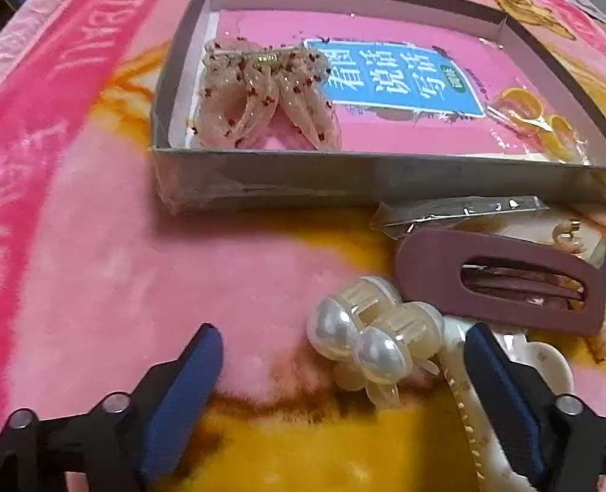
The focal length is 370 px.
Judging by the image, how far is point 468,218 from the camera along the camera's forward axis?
16.3 cm

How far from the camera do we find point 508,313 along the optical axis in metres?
0.118

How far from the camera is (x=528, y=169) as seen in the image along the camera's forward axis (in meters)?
0.155

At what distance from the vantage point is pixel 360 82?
0.726 ft

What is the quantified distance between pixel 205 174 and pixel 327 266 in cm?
6.2

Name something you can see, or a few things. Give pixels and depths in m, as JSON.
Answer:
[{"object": "shallow grey box", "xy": [377, 172], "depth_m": 0.147}, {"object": "maroon hair clip", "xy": [503, 283], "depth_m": 0.123}, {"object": "sheer speckled bow clip", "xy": [264, 94], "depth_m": 0.161}, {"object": "packet", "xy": [461, 211], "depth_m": 0.164}]

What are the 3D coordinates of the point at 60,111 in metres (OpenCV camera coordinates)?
(-0.164, -0.086, 0.193)

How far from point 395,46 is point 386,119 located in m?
0.101

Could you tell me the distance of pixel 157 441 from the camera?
0.231 feet

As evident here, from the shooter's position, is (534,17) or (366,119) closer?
(366,119)

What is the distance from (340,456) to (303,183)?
106mm

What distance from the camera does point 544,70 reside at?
10.09 inches

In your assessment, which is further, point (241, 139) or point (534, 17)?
point (534, 17)

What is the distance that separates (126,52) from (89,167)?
4.74 inches

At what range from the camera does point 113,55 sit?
226 mm

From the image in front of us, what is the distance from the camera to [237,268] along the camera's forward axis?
5.88 inches

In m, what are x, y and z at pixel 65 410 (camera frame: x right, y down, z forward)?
(-0.092, 0.062, 0.108)
